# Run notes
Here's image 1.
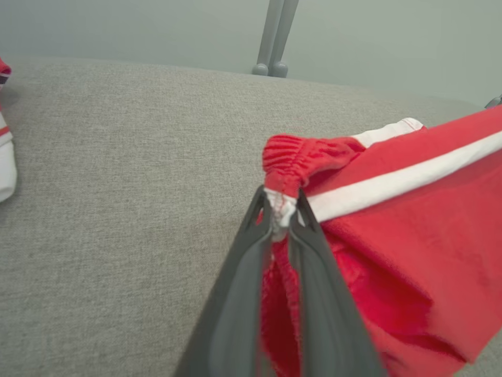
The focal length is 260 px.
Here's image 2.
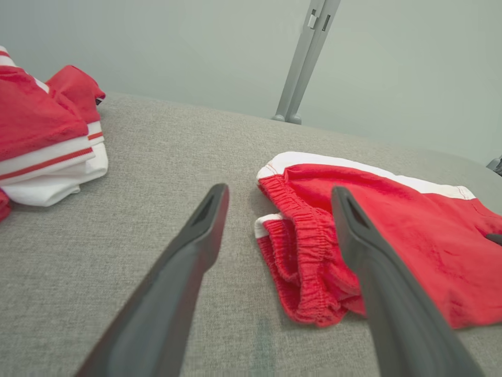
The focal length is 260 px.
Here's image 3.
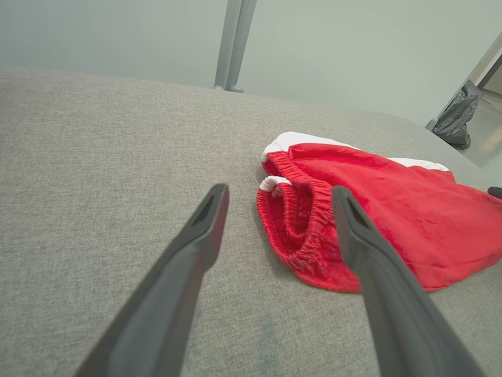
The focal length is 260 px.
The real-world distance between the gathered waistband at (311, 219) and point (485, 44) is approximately 45 inches.
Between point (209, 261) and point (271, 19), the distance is 26 inches.
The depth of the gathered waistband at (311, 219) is 7 inches.
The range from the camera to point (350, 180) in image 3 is 9 inches.
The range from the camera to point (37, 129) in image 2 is 6 inches.
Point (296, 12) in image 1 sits 20 inches from the camera.
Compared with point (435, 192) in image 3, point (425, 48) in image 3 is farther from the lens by 20 inches.
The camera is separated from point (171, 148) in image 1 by 7 inches.
